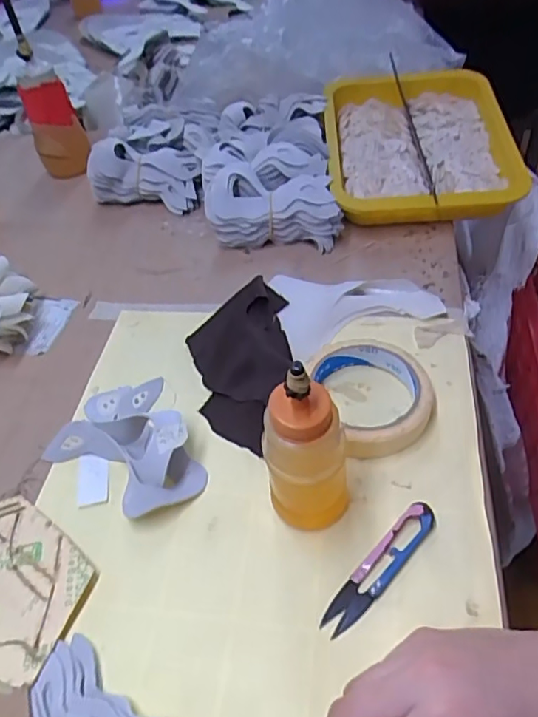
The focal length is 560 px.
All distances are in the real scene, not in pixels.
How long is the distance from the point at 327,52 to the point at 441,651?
0.604m

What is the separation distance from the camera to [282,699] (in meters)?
0.307

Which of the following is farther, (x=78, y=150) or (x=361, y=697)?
(x=78, y=150)

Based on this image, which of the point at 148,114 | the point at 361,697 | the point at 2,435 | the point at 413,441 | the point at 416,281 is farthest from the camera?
the point at 148,114

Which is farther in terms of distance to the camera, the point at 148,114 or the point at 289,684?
the point at 148,114

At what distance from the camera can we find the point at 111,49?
1146 millimetres

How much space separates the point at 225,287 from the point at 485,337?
0.380 metres

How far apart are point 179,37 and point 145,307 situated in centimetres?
101.8

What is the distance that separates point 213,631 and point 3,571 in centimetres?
15.0

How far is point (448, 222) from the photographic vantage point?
0.571 metres

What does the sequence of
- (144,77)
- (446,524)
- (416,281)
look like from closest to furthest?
(446,524) < (416,281) < (144,77)

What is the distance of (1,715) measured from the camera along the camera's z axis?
0.303 meters

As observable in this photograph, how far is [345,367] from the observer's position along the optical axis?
0.461 meters

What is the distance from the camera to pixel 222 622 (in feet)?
1.094

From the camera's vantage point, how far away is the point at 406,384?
437mm

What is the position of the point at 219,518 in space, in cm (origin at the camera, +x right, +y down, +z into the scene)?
(-3.4, 11.0, 38.2)

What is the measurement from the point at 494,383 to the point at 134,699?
0.411 meters

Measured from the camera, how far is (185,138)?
0.665m

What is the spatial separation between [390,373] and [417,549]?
0.146 metres

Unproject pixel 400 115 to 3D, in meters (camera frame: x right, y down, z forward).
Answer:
(0.164, -0.303, 0.693)

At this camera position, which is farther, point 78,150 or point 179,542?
point 78,150

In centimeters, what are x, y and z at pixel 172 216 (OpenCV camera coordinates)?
(-11.0, -16.2, 63.3)

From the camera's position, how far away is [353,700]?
0.272m
